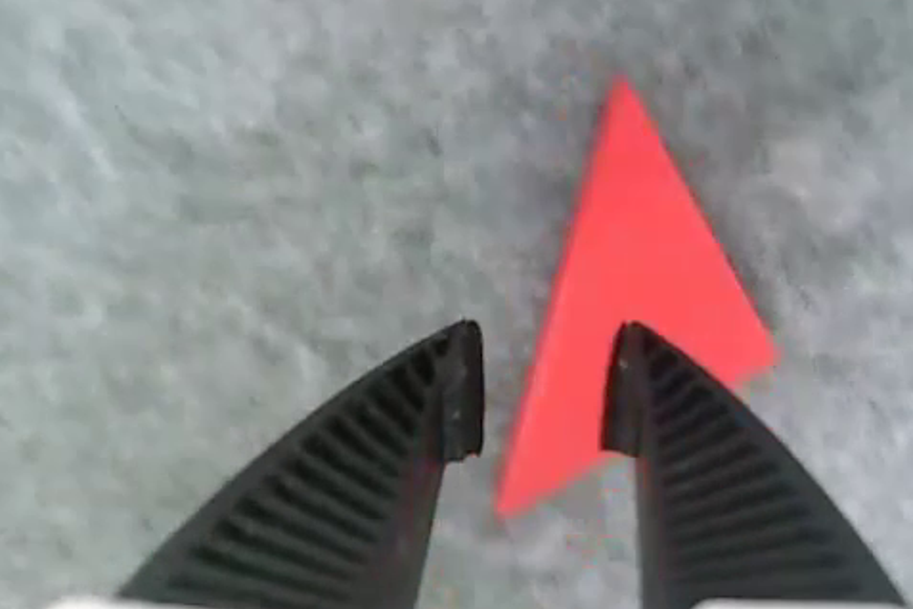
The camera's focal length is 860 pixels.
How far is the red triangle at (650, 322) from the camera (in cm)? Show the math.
Actual size ≈ 5.1 cm
Opposite edges: (553, 295), (776, 358)
Size in the image = √((776 - 553)² + (358 - 295)²) = 232 px
Distance from the camera = focal length · actual size / size in the image = 860 · 5.1 / 232 = 18.9 cm
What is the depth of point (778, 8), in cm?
17.0
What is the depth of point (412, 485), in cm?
9.8
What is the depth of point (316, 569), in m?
0.082
